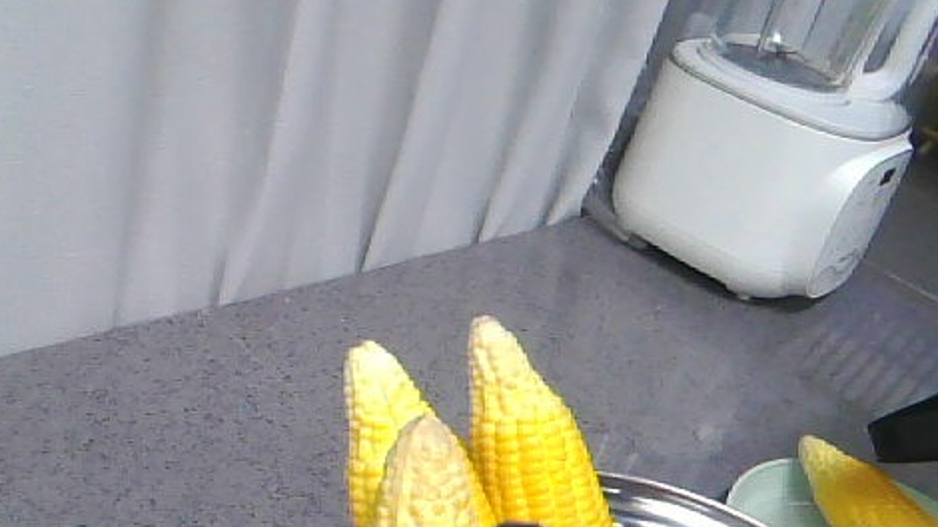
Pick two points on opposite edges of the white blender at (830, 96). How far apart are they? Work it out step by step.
Actual span: about 18.8 cm
Endpoints: (698, 39), (909, 130)
Span in the image = sqrt((909 - 698)^2 + (130 - 39)^2) = 230 px
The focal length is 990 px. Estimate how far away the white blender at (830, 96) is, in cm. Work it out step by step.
Distance from the camera = focal length * actual span / span in the image = 990 * 18.8 / 230 = 80.9 cm
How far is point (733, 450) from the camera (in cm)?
69.1
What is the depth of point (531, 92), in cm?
78.0
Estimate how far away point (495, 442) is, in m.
0.324
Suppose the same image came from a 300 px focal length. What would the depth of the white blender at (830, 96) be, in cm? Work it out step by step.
Distance from the camera = focal length * actual span / span in the image = 300 * 18.8 / 230 = 24.5 cm
